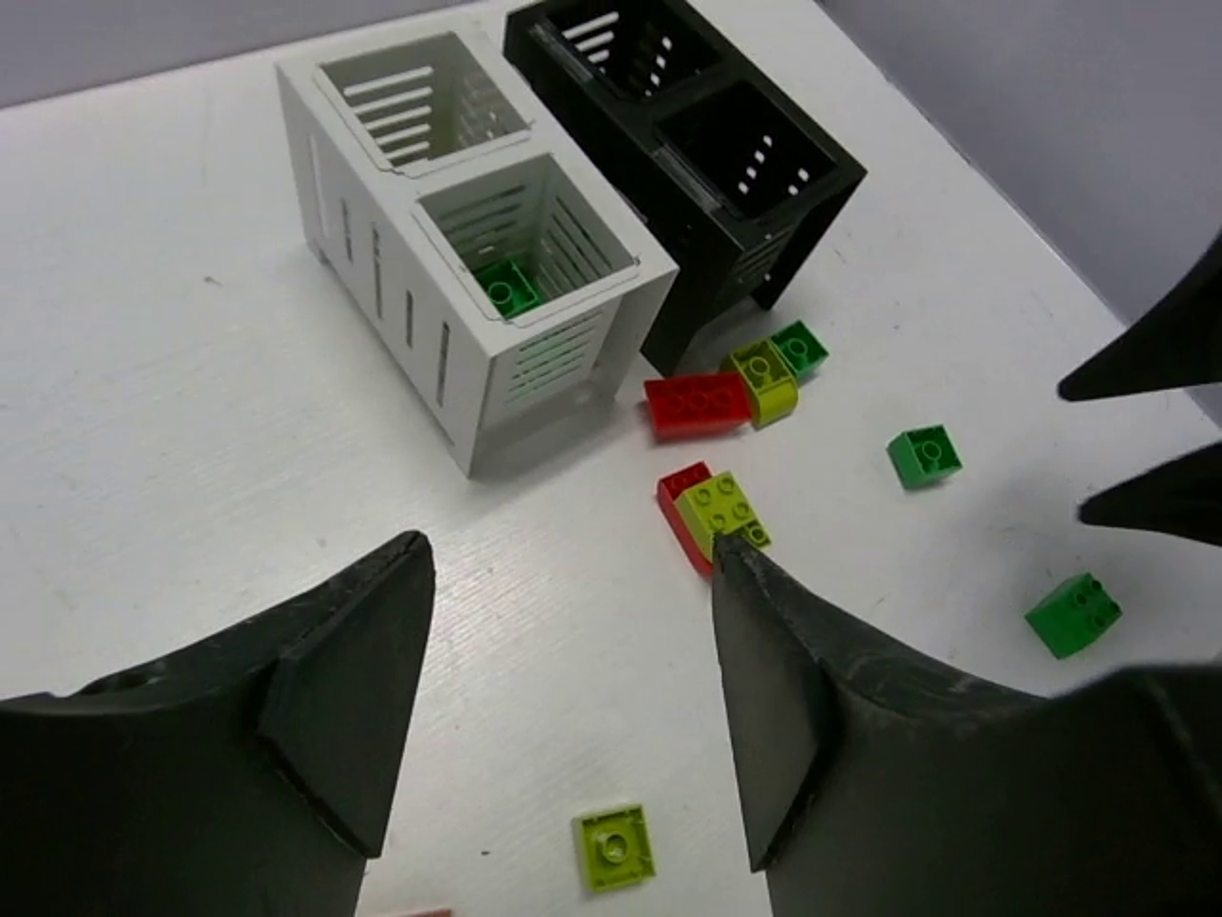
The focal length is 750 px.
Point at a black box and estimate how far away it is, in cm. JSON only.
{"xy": [642, 115], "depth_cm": 39.1}
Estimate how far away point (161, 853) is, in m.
0.062
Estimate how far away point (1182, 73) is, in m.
0.547
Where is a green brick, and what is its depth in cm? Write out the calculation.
Position in the image: (923, 457)
Edges: (895, 469), (949, 443)
Size in the image = √((949 − 895)² + (469 − 443)²) = 60 px
True size ≈ 3.9 cm
Distance = focal length × true size ÷ size in the image = 750 × 3.9 ÷ 60 = 48.8 cm
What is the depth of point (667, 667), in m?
0.408
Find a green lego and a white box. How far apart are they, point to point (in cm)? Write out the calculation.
Green lego: pixel (1072, 619), depth ≈ 45.4 cm
White box: pixel (434, 170), depth ≈ 34.5 cm
Offset in the image plane ≈ 43.2 cm
Depth offset = 45.4 − 34.5 = 10.9 cm
Distance = √(offset in the image plane² + depth offset²) = √(43.2² + 10.9²) = 44.6 cm
